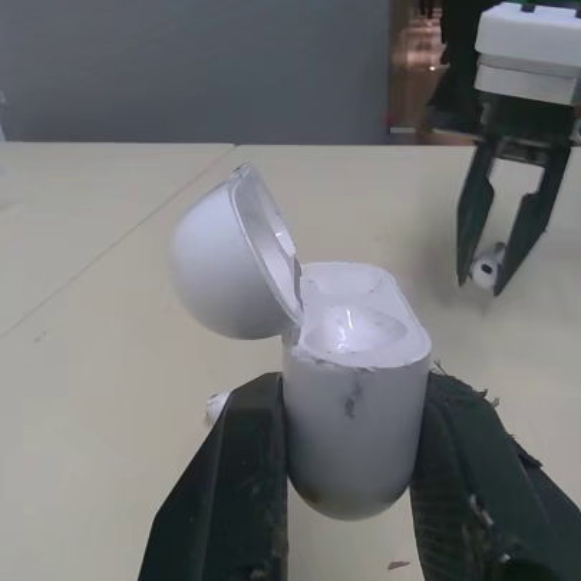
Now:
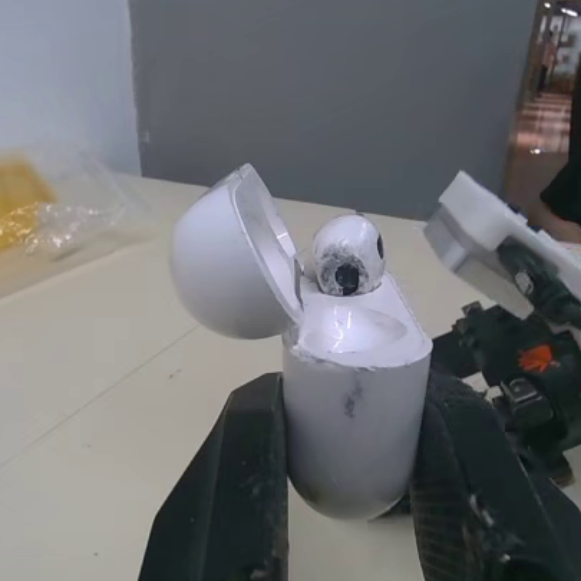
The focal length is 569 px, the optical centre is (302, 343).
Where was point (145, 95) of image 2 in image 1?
out of view
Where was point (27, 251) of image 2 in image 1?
out of view
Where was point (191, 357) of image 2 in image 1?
[61, 321]
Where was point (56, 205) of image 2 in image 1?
out of view
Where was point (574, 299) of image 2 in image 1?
moved
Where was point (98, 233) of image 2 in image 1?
out of view
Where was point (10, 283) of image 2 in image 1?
out of view
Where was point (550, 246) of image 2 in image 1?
moved
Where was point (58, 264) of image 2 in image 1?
out of view
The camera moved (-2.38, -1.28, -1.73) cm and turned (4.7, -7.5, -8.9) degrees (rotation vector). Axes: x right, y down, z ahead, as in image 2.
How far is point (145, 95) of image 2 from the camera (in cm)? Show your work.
In image 1: out of view, so can't triangulate
Depth by eye ≈ 91.4 cm
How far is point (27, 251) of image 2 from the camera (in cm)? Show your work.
In image 1: out of view, so can't triangulate
Depth by eye ≈ 51.4 cm
